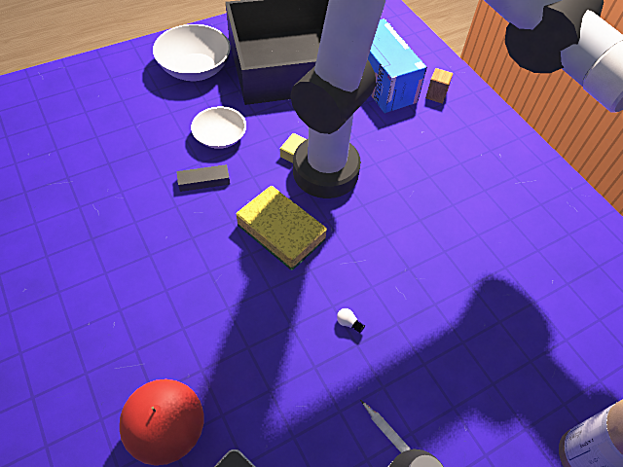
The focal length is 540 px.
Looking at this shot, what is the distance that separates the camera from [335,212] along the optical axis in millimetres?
751

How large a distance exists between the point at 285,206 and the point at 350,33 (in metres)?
0.249

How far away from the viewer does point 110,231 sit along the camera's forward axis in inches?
28.35

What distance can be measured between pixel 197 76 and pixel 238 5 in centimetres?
15.4

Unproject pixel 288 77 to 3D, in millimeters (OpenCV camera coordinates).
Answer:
(-35, -240, 834)

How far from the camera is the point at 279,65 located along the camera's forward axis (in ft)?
2.662

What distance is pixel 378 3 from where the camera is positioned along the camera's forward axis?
522 mm

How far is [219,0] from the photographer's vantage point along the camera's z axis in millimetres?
2077

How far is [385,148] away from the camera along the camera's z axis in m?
0.821

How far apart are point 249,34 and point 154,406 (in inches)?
26.26

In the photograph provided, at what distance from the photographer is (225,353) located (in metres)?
0.633

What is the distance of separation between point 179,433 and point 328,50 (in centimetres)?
41.7

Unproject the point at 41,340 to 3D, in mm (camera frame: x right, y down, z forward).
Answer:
(-312, 123, 634)

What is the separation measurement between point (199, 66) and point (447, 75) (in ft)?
1.324

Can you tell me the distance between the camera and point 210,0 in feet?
6.806

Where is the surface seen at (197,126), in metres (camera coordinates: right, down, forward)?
(-0.169, -0.158, 0.809)

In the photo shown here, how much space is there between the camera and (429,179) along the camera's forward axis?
0.791m
